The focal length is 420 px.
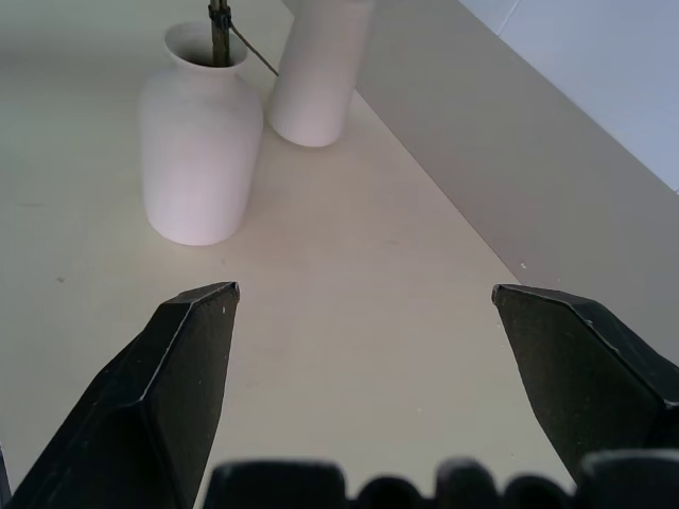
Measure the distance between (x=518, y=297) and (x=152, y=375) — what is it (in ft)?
0.247

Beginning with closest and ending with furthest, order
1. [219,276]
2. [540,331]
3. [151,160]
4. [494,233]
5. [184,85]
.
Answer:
[540,331], [184,85], [151,160], [219,276], [494,233]

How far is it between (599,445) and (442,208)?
414 mm

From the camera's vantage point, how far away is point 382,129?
50.8 cm

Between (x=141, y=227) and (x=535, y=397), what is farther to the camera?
(x=141, y=227)

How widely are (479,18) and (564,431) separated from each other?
2.914 ft

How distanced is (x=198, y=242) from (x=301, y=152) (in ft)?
0.560

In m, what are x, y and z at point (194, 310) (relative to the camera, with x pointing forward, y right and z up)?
(0.076, -0.025, -0.010)

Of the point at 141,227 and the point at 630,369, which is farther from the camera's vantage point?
the point at 141,227

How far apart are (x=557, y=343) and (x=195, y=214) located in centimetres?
25.4

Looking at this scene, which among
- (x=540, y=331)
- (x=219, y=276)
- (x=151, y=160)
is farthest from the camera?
(x=219, y=276)

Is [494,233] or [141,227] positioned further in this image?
[494,233]

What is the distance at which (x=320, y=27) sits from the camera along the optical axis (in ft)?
1.096

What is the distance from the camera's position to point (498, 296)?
0.104 metres

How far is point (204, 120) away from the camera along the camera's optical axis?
9.33 inches

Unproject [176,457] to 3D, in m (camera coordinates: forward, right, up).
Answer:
(0.065, -0.025, -0.032)

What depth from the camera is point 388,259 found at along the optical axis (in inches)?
15.55

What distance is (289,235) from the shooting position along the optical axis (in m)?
0.368

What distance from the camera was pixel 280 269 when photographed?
346 millimetres

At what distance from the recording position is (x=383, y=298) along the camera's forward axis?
0.366 metres

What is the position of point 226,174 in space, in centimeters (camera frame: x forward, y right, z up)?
(26.8, -6.9, 5.1)

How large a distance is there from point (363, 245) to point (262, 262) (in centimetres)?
10.0

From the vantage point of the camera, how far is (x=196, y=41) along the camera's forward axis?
0.771ft
